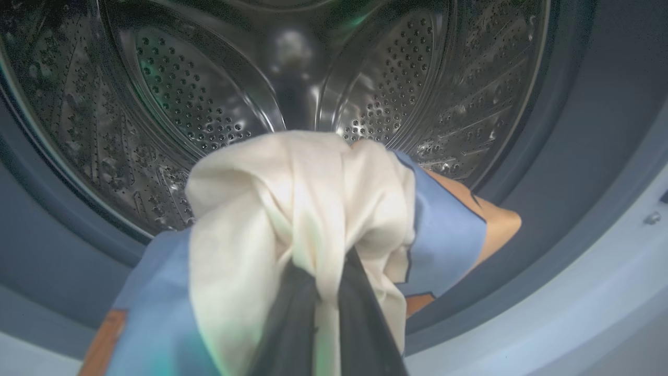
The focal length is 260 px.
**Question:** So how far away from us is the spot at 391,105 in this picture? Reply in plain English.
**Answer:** Maybe 0.456 meters.

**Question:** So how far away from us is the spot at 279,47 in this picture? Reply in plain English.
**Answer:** Maybe 0.367 meters.

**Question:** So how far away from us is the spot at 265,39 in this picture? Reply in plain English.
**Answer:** Maybe 0.360 meters.

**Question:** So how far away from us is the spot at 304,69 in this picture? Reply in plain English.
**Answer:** Maybe 0.389 meters.

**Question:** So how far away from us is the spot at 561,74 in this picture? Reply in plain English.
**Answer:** Maybe 0.127 meters.

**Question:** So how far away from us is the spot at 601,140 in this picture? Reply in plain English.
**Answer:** Maybe 0.115 meters.

